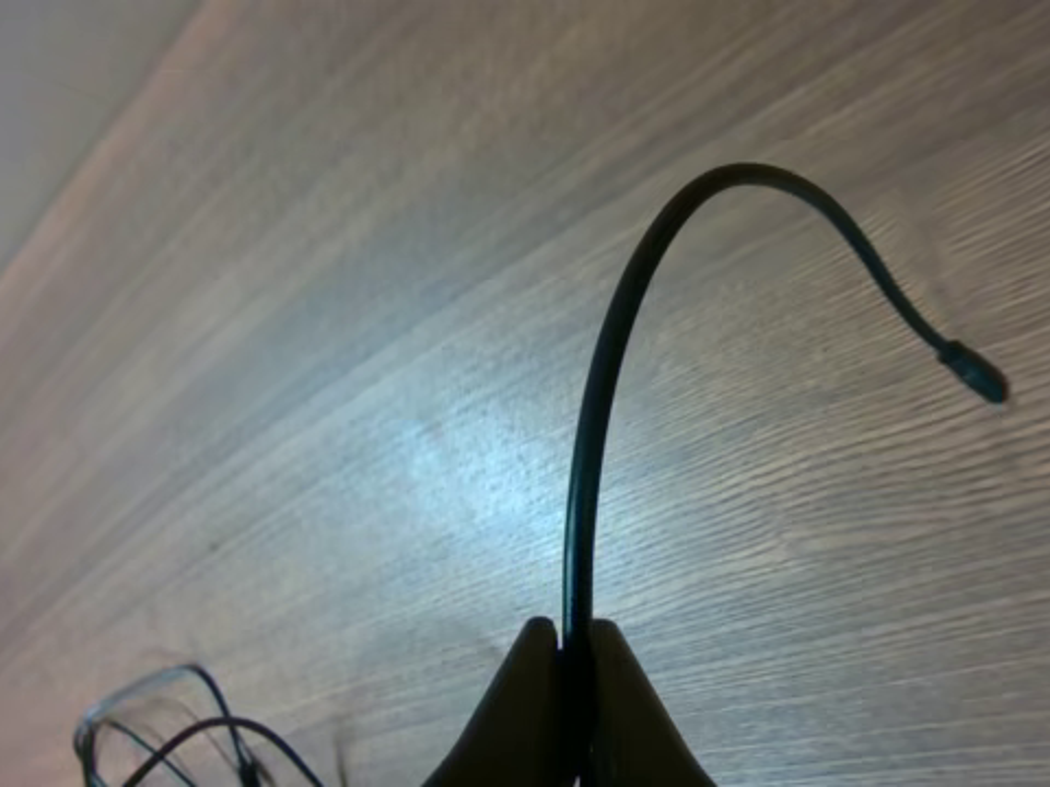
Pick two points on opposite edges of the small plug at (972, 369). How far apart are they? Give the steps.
Real size ≈ 2.2 cm
Edge pixels: (946, 348), (1007, 397)
Size in pixels = √((1007 − 946)² + (397 − 348)²) = 78 px
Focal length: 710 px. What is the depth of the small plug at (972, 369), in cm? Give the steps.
Distance = focal length × real size ÷ size in pixels = 710 × 2.2 ÷ 78 = 20.0 cm
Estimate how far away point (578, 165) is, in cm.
27.6
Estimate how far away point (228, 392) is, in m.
0.394
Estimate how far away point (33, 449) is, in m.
0.515
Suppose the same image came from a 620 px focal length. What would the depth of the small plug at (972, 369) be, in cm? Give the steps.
Distance = focal length × real size ÷ size in pixels = 620 × 2.2 ÷ 78 = 17.5 cm
